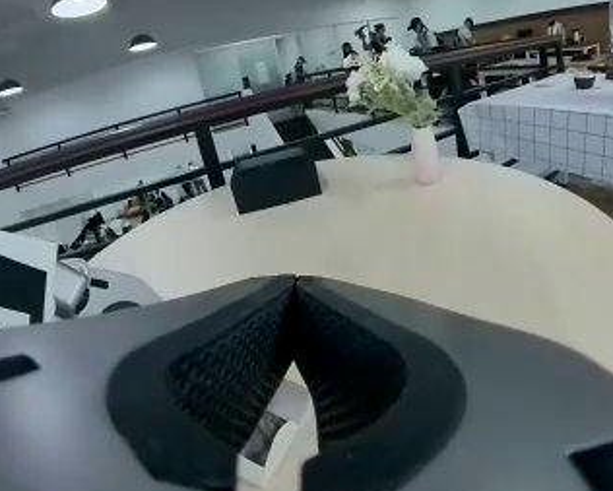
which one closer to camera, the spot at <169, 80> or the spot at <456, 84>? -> The spot at <456, 84>
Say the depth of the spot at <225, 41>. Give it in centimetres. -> About 432 centimeters
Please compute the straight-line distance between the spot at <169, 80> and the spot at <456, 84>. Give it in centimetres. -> About 512 centimeters
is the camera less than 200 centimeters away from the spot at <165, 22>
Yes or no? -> No
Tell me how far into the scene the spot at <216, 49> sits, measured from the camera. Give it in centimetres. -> About 437 centimeters
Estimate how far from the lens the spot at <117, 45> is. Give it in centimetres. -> About 380 centimeters
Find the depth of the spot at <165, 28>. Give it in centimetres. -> About 389 centimeters
